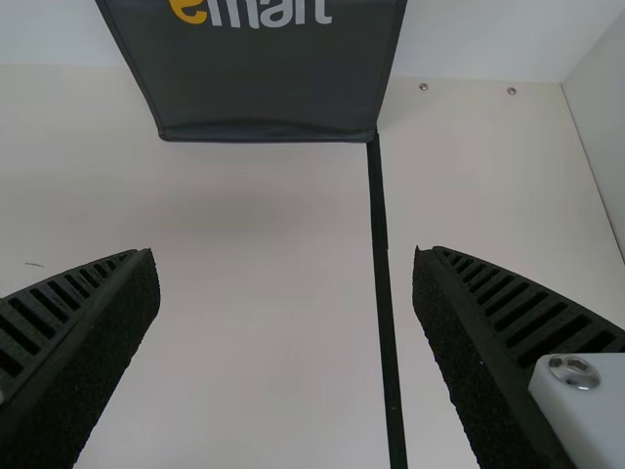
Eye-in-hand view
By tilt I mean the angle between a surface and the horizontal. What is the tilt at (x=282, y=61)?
Roughly 85°.
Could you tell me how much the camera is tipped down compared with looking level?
Roughly 65°.
